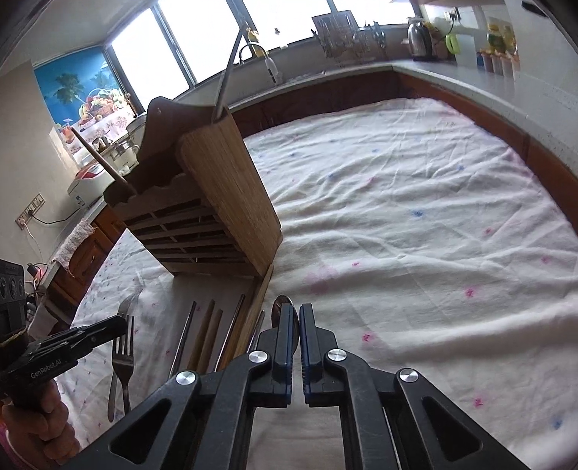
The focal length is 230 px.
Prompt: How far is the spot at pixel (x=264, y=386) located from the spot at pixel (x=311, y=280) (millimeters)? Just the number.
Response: 117

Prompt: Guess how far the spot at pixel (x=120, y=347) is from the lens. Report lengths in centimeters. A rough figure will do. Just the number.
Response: 15

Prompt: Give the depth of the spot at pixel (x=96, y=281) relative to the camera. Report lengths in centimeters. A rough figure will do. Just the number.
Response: 34

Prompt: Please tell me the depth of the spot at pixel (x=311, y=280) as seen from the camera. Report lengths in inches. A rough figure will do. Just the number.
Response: 7

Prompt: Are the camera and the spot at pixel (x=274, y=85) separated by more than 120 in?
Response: No.

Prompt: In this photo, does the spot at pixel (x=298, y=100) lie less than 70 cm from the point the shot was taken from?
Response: No.

